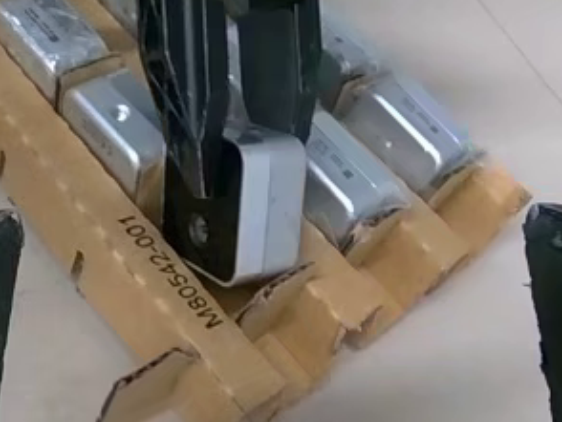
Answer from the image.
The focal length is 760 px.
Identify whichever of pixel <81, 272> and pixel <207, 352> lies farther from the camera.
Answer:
pixel <81, 272>
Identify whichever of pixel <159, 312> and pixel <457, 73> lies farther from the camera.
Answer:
pixel <457, 73>
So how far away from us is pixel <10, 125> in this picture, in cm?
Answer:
23.1
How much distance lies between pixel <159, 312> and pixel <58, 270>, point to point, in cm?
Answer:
5.3
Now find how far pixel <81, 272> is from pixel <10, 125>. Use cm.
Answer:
5.2
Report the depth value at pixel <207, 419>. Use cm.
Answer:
21.4
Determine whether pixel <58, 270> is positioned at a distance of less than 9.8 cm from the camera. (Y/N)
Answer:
N.
